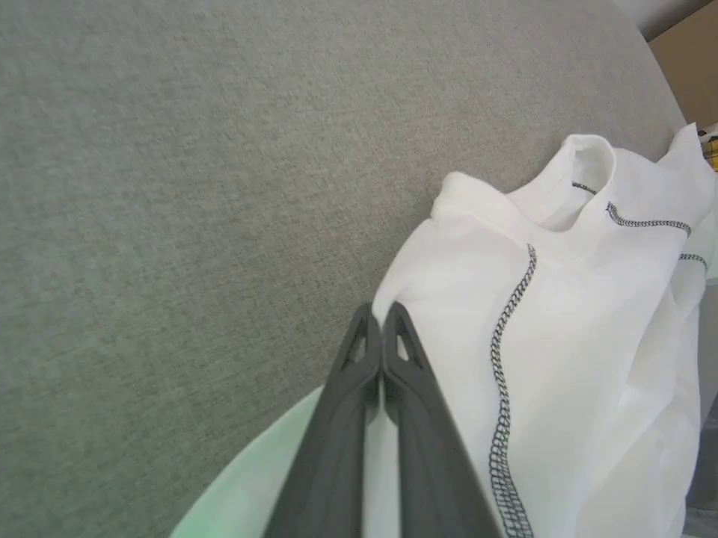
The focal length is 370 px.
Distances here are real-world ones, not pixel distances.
how far is it the spot at pixel (649, 208) to the spot at pixel (592, 201)
No need to be exact.
Answer: 0.08 m
In this picture, how far from the camera is the spot at pixel (174, 480)? No need to be exact.
Answer: 0.11 m
camera-to-spot at pixel (649, 208) minus camera-to-spot at pixel (592, 201)? No need to be exact.
Answer: 0.03 m
In this picture, how far from the camera is the spot at pixel (384, 125)? No need to be exact.
Answer: 0.18 m
Does the spot at pixel (596, 393) appear closer to the camera than the spot at pixel (624, 212) in this picture? Write 1 for yes and 0 for no.
Answer: 1
depth of the spot at pixel (435, 211)
No need to be exact.
Answer: 0.16 m
Find the real distance, not the image one, between the spot at pixel (596, 393) and the spot at pixel (174, 480). No need to be exact.
Answer: 0.17 m
